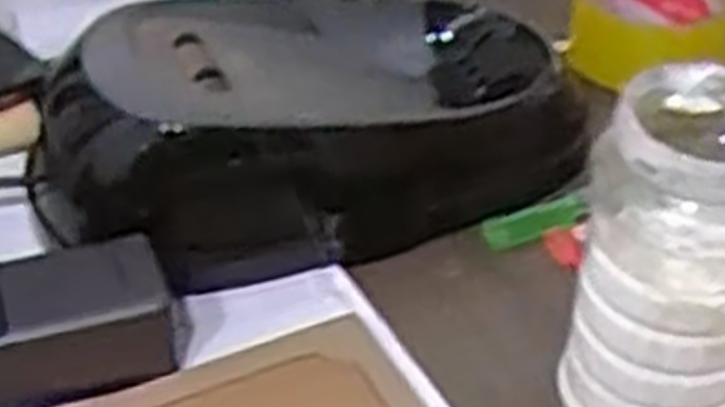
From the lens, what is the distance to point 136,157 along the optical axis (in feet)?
2.164

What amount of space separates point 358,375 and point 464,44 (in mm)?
217

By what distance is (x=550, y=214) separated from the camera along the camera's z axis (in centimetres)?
70.4

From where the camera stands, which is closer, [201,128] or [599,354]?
[599,354]

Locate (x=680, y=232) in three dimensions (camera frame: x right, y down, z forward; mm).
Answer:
(117, 11, 504)

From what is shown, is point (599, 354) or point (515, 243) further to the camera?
point (515, 243)

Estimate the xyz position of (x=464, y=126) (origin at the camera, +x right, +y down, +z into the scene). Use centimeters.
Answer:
(5.3, -4.0, 69.7)

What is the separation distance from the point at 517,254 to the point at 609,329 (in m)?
0.162

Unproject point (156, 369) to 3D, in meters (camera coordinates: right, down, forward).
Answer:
(-0.093, 0.075, 0.610)

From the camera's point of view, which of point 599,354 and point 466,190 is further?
point 466,190

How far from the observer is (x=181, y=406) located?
1.983ft

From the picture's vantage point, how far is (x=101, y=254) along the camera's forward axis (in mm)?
612

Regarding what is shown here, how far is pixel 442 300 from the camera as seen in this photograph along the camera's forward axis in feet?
2.239

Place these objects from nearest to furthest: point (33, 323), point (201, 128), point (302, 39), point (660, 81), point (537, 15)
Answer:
point (660, 81)
point (33, 323)
point (201, 128)
point (302, 39)
point (537, 15)

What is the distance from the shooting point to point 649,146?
49.2 centimetres

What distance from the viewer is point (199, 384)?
0.613m

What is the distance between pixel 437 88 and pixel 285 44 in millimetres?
90

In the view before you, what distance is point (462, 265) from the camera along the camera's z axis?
69.4 centimetres

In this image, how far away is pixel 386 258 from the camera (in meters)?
0.689

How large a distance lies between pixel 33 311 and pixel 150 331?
0.053 meters

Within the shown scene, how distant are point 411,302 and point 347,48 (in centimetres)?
14.6

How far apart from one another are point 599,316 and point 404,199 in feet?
0.562

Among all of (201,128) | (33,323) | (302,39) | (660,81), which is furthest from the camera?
(302,39)
